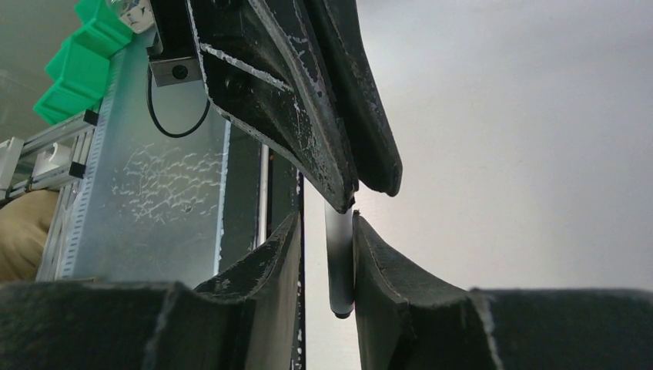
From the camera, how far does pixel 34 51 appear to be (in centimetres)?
132.3

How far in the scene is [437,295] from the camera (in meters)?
0.068

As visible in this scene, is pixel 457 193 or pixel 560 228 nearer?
pixel 560 228

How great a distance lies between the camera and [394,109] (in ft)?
1.246

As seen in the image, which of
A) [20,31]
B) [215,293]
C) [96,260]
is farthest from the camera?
[20,31]

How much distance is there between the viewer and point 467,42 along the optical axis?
0.365m

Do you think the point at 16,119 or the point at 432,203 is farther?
the point at 16,119

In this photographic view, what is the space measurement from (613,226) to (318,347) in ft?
0.910

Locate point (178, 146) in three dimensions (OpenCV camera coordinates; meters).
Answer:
(-0.246, -0.064, 0.539)

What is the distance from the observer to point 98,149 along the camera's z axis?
2.160 feet

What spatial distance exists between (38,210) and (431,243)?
78.2cm

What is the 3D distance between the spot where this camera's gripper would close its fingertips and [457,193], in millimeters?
211

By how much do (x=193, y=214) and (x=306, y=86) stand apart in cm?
43.0

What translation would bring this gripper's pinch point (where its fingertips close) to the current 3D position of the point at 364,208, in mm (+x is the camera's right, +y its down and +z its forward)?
(40, 8, 209)

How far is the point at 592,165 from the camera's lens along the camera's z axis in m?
0.275

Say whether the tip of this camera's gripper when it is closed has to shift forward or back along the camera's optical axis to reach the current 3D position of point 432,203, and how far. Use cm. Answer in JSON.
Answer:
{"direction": "forward", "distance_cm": 17.7}

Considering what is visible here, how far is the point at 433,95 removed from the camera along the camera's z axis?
36.3 cm

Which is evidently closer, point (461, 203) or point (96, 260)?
point (461, 203)

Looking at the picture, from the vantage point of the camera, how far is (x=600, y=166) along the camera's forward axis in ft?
0.893

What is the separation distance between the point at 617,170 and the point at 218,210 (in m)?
0.428

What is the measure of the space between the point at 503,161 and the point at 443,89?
0.104 metres

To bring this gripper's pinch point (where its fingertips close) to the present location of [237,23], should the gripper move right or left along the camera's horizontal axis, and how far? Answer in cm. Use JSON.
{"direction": "left", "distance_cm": 3.1}

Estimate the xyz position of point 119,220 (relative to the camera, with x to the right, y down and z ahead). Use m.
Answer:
(-0.350, 0.058, 0.550)

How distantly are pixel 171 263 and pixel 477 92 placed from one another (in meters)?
0.442

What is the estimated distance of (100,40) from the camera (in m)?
0.710

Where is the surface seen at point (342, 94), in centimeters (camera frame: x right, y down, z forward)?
(0.4, -2.6, 9.5)

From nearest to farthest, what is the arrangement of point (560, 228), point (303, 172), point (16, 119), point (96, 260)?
point (303, 172) < point (560, 228) < point (96, 260) < point (16, 119)
